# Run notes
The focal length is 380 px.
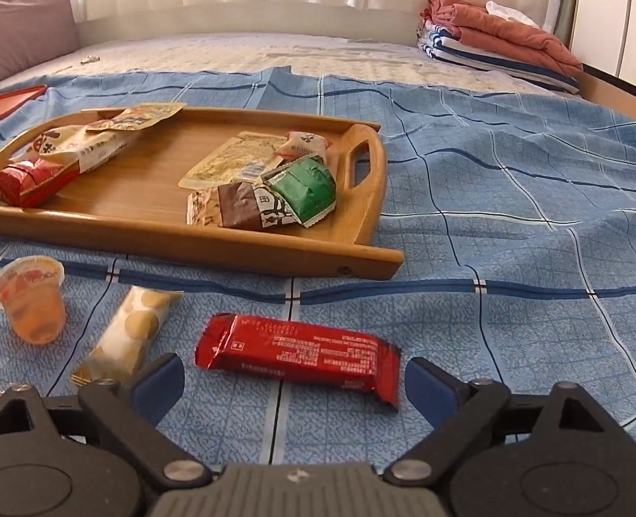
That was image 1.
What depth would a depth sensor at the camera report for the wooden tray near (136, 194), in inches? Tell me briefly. Close to 10.8in.
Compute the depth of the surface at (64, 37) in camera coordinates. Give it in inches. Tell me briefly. It's 47.8in away.
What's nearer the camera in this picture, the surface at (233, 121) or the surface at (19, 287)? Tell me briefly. Should be the surface at (19, 287).
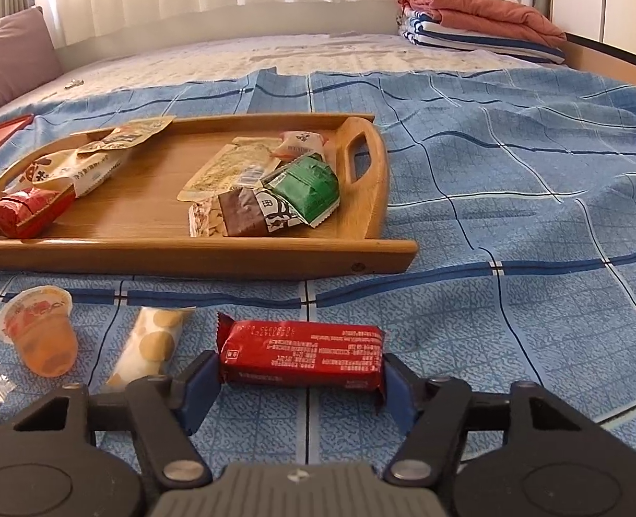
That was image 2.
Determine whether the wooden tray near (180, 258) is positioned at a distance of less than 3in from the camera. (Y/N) N
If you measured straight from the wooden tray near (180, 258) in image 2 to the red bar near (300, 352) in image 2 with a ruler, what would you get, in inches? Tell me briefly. About 4.1in.
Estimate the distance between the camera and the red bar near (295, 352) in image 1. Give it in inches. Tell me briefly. It's 6.5in away.
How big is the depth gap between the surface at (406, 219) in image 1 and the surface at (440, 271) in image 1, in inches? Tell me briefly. I'd say 2.5in.
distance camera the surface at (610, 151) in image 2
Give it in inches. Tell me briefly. It's 15.7in away.
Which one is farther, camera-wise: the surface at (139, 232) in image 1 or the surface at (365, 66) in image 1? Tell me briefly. The surface at (365, 66) in image 1 is deeper.
